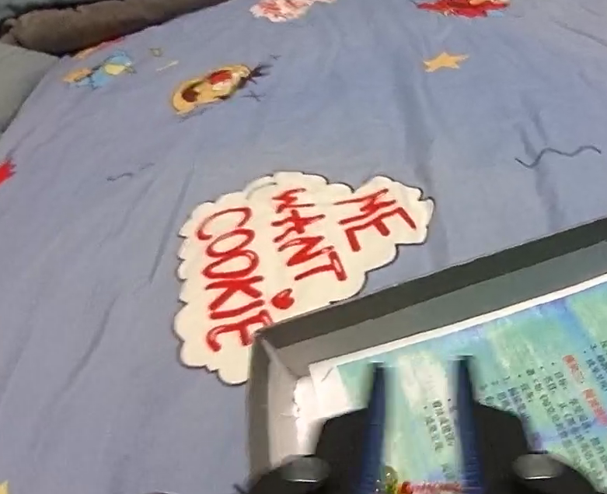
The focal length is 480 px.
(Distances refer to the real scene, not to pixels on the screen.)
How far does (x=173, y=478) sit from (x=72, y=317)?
0.451ft

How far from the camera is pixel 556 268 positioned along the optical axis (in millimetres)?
185

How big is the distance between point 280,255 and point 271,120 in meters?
0.180

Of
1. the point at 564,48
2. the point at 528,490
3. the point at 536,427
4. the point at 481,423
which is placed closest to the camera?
the point at 528,490

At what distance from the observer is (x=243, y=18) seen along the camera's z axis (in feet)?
2.267

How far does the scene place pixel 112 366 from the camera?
0.237 metres

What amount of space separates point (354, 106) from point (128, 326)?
0.809ft

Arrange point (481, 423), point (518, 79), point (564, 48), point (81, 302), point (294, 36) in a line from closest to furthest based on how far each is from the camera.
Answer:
point (481, 423) < point (81, 302) < point (518, 79) < point (564, 48) < point (294, 36)

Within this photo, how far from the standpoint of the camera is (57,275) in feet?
1.016

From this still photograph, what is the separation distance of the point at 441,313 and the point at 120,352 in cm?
16.8

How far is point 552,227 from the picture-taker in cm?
22.5

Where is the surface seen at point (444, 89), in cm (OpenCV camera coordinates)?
(11.3, -13.3, 37.3)

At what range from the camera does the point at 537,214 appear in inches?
9.27

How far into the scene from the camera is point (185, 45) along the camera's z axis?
2.161 feet

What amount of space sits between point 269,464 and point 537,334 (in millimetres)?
121

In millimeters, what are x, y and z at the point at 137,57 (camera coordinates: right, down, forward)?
(-271, -285, 674)

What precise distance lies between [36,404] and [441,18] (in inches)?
22.09

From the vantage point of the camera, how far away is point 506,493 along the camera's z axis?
6.8 cm

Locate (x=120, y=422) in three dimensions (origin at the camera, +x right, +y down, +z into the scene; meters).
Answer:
(-0.093, 0.081, 0.211)

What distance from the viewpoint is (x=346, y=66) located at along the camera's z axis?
0.456m

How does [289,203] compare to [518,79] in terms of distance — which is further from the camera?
[518,79]

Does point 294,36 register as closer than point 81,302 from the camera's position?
No

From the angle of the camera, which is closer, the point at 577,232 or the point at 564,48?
the point at 577,232
